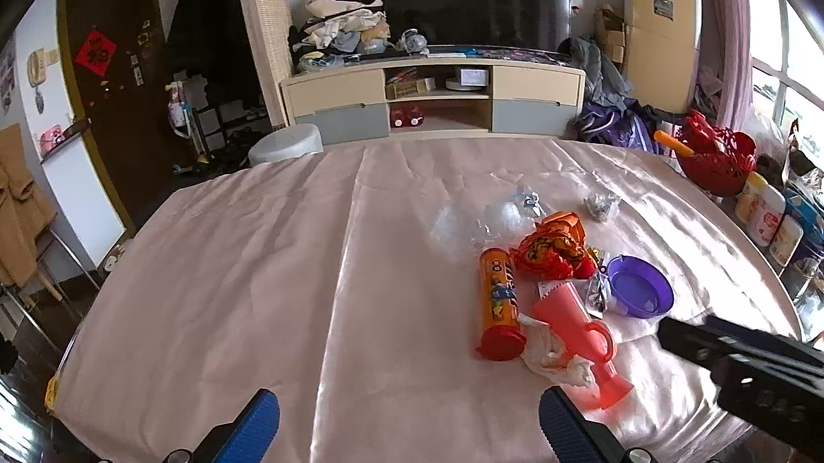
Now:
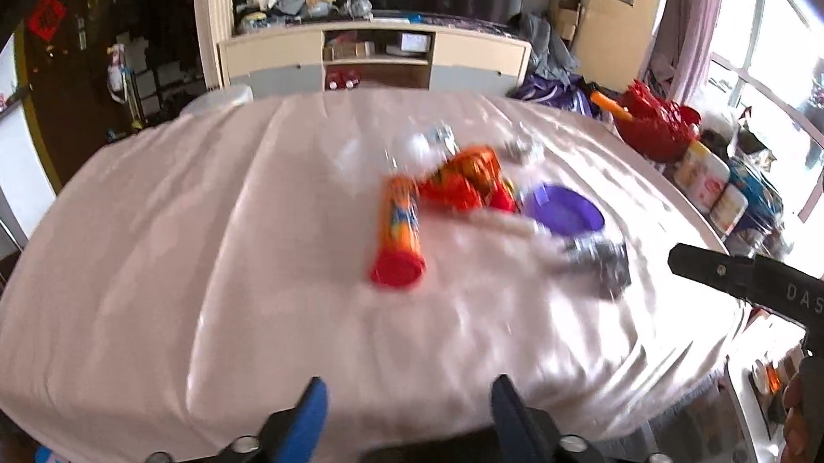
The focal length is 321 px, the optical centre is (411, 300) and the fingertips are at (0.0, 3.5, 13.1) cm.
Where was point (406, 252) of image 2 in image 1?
[509, 329]
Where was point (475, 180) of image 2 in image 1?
[566, 251]
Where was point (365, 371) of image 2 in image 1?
[477, 438]
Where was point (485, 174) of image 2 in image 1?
[575, 246]
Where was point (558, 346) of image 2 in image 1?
[636, 411]
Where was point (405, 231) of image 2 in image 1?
[507, 308]
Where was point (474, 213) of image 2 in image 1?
[565, 282]
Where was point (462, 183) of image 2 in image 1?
[556, 257]
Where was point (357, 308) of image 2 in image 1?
[466, 380]
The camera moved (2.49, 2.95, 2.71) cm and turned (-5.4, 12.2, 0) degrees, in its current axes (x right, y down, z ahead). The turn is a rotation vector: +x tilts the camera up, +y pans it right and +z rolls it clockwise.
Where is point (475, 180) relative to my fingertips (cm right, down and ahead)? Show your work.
Match in image 1: (566, 251)
Lens distortion: too large to triangulate
Depth: about 21.8 cm
Right of the camera: about 4.7 cm
Down from the camera: about -8.7 cm
From the fingertips = (right, down, depth) - fingertips = (4.7, -8.7, 21.8) - (0.0, 3.5, 13.1) = (4.7, -12.2, 8.7) cm
Would the fingertips close on that exact spot? no
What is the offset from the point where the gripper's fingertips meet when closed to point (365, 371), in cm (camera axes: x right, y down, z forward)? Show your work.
Match in image 1: (477, 438)
Lens distortion: too large to triangulate
Depth: about 16.8 cm
Right of the camera = (x - centre x) * depth / focal length = (365 - 411) * 16.8 / 321 = -2.4 cm
Down from the camera = (y - centre y) * depth / focal length = (371 - 300) * 16.8 / 321 = 3.7 cm
From the fingertips = (right, down, depth) - fingertips = (-2.4, 3.7, 16.8) - (0.0, 3.5, 13.1) = (-2.4, 0.2, 3.7) cm
Would the fingertips close on that exact spot? no
